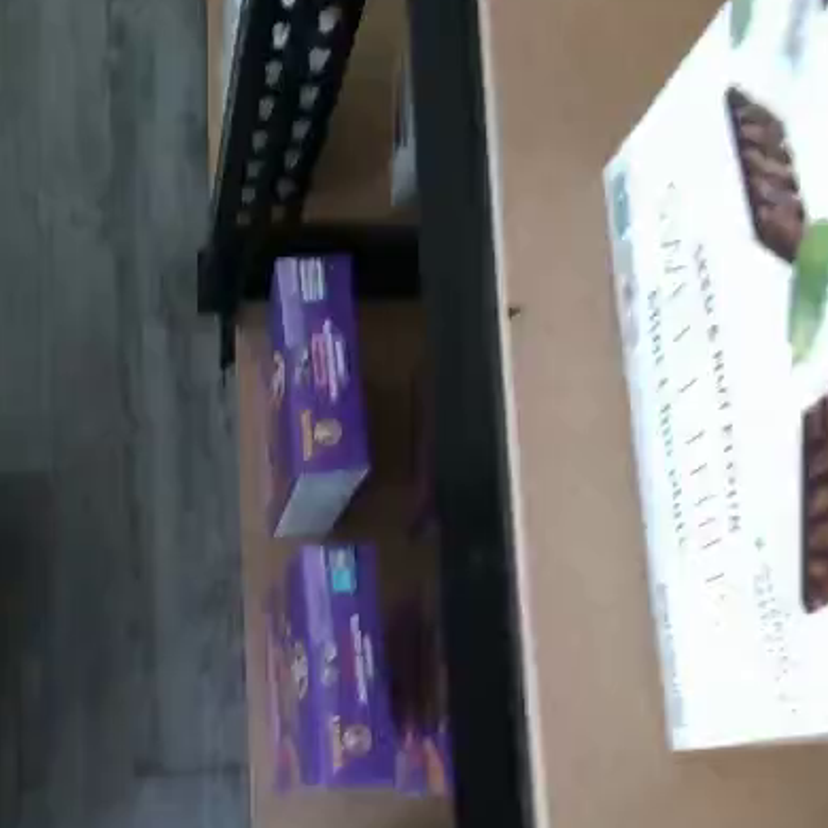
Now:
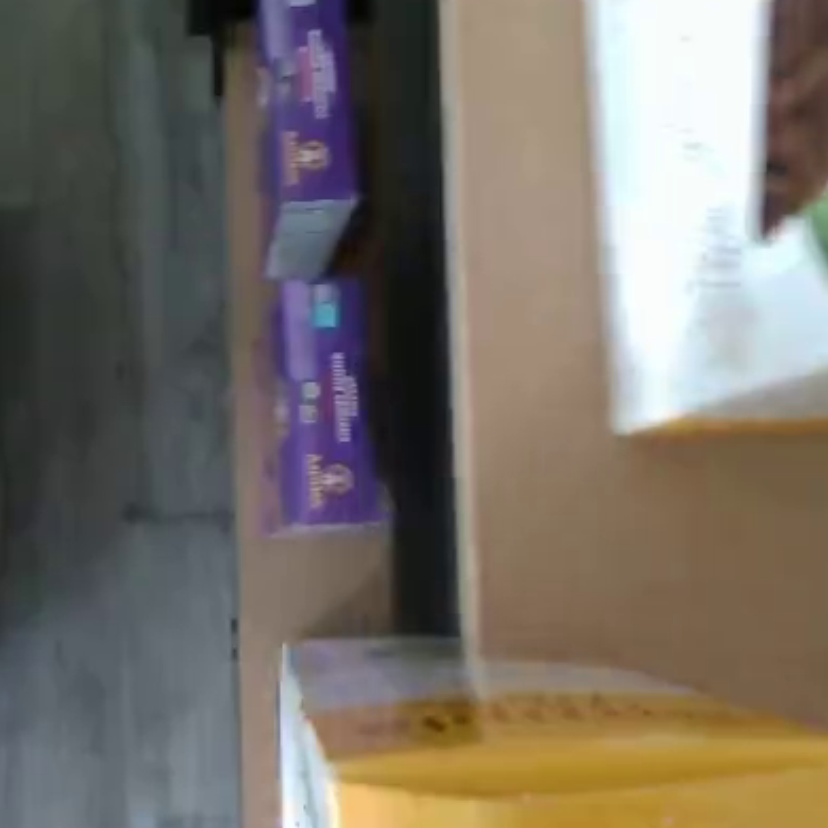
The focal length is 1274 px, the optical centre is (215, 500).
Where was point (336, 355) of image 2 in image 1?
[353, 617]
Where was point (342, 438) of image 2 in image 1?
[360, 699]
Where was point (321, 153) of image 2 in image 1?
[334, 429]
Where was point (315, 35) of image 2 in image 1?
[328, 325]
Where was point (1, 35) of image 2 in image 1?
[24, 318]
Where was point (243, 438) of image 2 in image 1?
[256, 693]
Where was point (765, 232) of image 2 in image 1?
[808, 605]
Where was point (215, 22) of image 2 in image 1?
[227, 306]
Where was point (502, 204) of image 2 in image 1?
[559, 547]
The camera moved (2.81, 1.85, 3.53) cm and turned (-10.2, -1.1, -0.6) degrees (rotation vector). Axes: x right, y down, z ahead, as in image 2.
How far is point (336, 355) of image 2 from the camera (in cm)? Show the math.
Match in image 1: (353, 617)
Lens distortion: small
With the camera's turn undone = (353, 617) rotated by (10.2, 1.1, 0.6) degrees = (378, 391)
Disparity in x = 378 - 336 = 42 px
Pixels from centre = 378 - 215 = 163 px
Depth = (focal length * move right - pixels from centre * move ahead) / disparity = (1274 * 2.81 - 163 * 3.53) / 42 = (3579.94 - 575.39) / 42 = 3004.55 / 42 = 71.5 cm
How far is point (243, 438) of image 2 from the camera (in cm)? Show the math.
Match in image 1: (256, 693)
Lens distortion: small
With the camera's turn undone = (256, 693) rotated by (10.2, 1.1, 0.6) degrees = (279, 465)
Disparity in x = 279 - 243 = 36 px
Pixels from centre = 279 - 215 = 64 px
Depth = (focal length * move right - pixels from centre * move ahead) / disparity = (1274 * 2.81 - 64 * 3.53) / 36 = (3579.94 - 225.92) / 36 = 3354.02 / 36 = 93.2 cm
